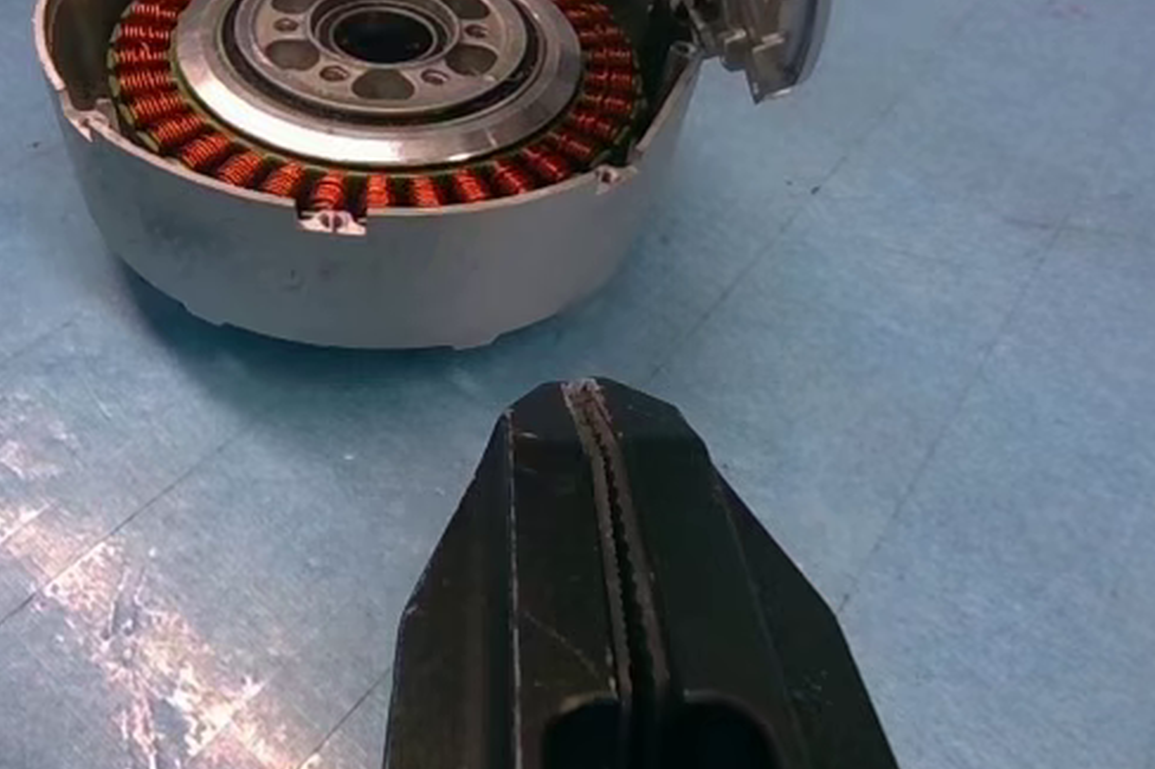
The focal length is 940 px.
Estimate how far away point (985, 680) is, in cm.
11.2
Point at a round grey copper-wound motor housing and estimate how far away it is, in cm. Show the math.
Location: (450, 273)
Edges: (55, 102), (687, 102)
Size in the image = 687 - 55 = 632 px
Real size ≈ 8.2 cm
Distance = focal length · real size / size in the image = 940 · 8.2 / 632 = 12.2 cm
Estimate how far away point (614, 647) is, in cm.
6.2
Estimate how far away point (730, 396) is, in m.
0.137
